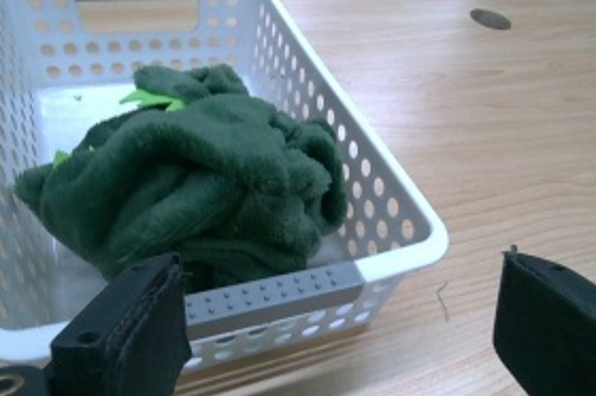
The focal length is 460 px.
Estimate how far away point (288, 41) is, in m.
0.287
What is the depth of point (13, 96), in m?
0.249
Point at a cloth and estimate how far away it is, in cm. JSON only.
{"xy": [194, 182], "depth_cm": 17.6}
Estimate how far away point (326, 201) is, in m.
0.229
